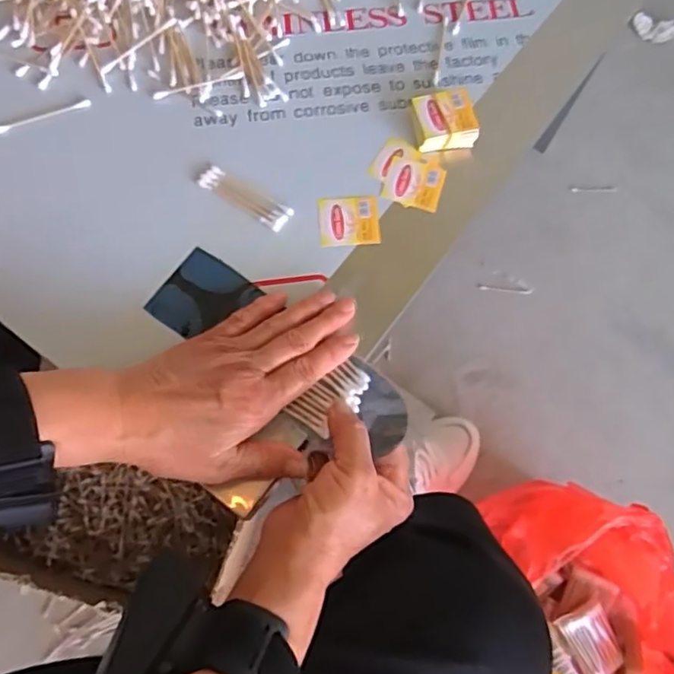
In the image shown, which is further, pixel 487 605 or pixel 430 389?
pixel 430 389

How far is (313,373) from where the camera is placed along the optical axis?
396 millimetres

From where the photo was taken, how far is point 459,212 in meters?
0.454

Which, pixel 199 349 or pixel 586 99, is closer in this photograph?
pixel 199 349

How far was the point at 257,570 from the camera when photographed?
1.102 feet

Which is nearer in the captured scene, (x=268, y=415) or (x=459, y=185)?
(x=268, y=415)

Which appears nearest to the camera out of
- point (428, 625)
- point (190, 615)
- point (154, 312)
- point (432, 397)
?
point (190, 615)

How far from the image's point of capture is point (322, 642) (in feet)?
1.117

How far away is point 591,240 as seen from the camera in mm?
966

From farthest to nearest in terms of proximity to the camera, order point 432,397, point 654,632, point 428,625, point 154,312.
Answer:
point 432,397 → point 654,632 → point 154,312 → point 428,625

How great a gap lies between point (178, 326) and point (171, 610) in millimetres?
180

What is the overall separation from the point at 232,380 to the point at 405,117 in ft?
0.855

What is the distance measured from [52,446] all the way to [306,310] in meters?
0.171

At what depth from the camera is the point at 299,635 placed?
320 millimetres

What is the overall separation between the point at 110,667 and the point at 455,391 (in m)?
0.658

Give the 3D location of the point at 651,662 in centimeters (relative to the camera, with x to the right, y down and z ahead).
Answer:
(35.4, 36.5, 69.9)

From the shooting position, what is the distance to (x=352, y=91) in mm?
489

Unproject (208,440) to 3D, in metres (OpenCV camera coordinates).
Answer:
(-0.074, 0.059, 0.359)

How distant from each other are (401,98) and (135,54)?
21.8cm

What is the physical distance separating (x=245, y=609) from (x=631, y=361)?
2.520ft

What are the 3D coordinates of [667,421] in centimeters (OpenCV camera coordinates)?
(48.3, 12.3, 88.6)

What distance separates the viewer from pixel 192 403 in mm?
358

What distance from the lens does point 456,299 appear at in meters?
0.931
